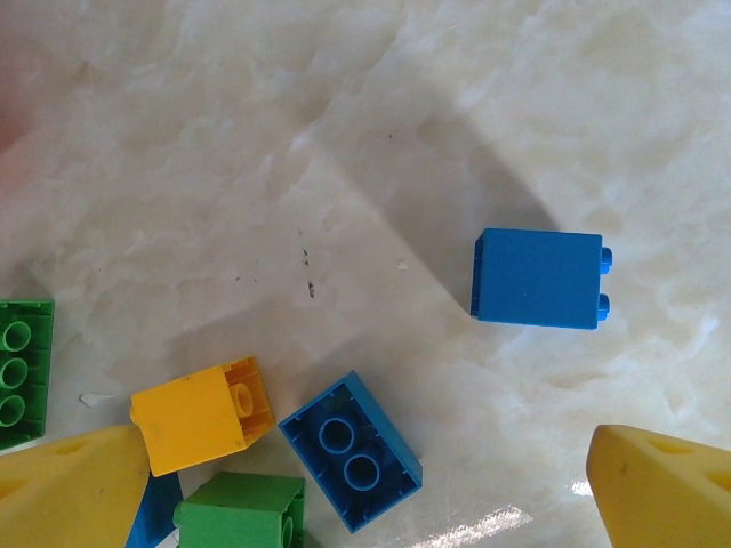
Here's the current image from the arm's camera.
In a swap of the upturned blue brick located at <348, 451> and the yellow brick located at <200, 414>, is the upturned blue brick located at <348, 451>'s trip across the image toward the right or left? Return JSON.
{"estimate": "left"}
If this photo were mirrored horizontally, which would appear on the left, the yellow brick located at <200, 414> or the upturned blue brick located at <348, 451>? Return JSON.
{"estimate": "the upturned blue brick"}
